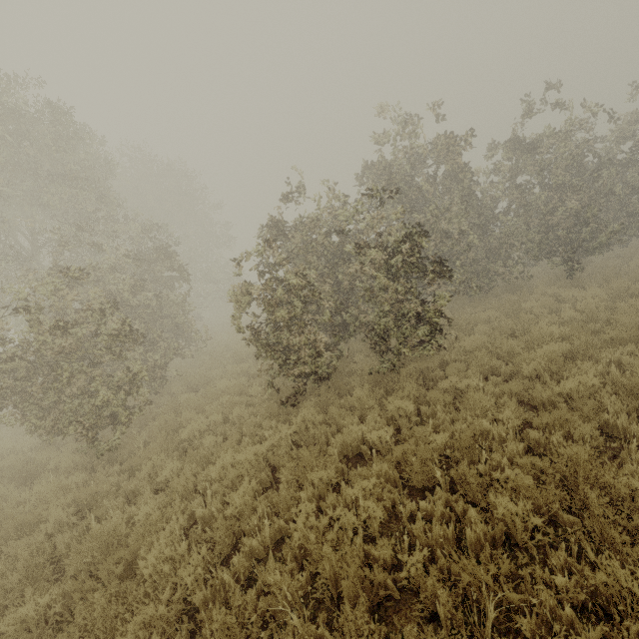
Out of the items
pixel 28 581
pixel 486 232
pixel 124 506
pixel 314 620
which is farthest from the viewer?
pixel 486 232

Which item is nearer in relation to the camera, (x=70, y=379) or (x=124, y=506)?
(x=124, y=506)

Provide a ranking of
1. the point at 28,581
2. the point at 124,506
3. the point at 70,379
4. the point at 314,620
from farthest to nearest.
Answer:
the point at 70,379, the point at 124,506, the point at 28,581, the point at 314,620

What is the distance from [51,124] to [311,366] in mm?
12848

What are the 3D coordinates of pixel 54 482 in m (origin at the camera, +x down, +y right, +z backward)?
(3.08, -5.00, -6.03)

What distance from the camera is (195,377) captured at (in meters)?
11.6

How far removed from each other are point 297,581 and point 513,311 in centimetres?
1027

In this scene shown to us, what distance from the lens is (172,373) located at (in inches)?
517

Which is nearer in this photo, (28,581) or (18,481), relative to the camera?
(28,581)

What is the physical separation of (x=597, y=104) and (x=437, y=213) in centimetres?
728

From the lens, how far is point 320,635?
10.1 ft

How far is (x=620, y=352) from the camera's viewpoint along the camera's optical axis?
21.3 feet

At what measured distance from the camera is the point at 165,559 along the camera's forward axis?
422 centimetres

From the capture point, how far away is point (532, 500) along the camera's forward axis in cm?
366

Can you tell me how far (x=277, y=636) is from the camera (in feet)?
10.5

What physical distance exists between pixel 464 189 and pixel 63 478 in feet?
45.5

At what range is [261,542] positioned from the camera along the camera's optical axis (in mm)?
4254

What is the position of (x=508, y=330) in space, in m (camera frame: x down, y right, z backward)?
(0.32, 5.25, -8.87)

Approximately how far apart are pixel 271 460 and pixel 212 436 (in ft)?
7.15

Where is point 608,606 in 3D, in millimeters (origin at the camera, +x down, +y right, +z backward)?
(2502, 2520, -2785)

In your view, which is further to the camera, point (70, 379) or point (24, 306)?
point (70, 379)

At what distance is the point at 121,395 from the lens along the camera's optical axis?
24.0ft

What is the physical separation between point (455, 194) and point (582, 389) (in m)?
8.85
